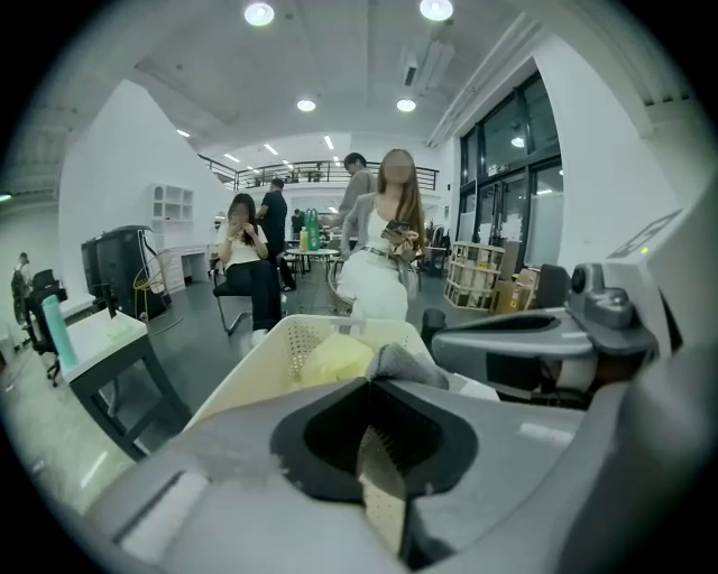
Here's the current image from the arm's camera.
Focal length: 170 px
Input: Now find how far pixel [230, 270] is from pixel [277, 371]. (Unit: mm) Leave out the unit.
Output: 1177
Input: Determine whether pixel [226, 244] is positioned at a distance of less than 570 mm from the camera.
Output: No
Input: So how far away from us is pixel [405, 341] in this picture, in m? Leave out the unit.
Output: 0.319
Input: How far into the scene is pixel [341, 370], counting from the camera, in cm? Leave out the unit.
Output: 27.5
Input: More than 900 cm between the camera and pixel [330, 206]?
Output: No
